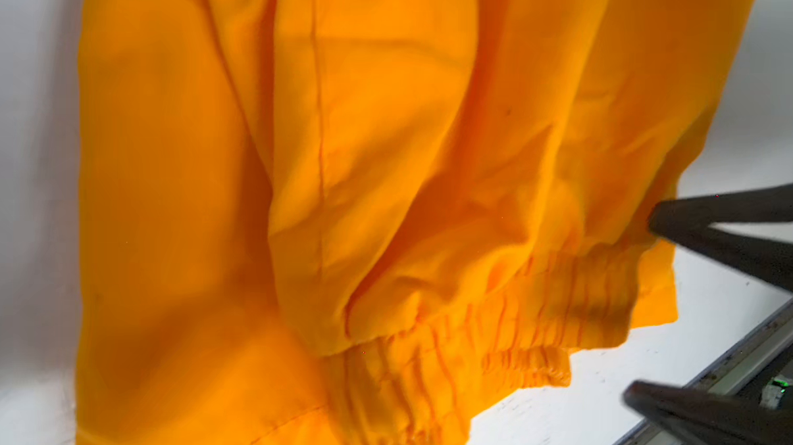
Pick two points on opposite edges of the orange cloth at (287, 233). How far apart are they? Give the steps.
Actual size ~ 20.0 cm
Endpoints: (81, 233), (647, 233)
Size in the image = 647 - 81 = 566 px
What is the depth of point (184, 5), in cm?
12.2
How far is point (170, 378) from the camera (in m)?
0.13
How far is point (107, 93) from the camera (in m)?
0.12
